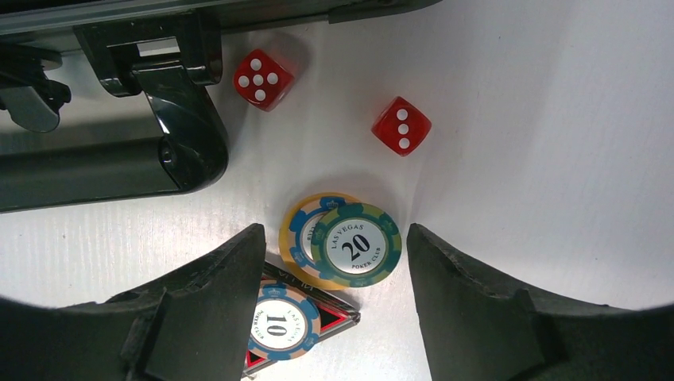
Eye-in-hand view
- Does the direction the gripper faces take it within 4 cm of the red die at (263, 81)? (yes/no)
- No
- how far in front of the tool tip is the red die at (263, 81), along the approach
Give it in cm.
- Looks like 3.2 cm.
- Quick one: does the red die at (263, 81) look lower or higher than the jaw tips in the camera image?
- The red die at (263, 81) is higher in the camera image.
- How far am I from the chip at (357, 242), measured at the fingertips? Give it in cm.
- Looks like 1.1 cm.
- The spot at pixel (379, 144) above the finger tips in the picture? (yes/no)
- Yes.
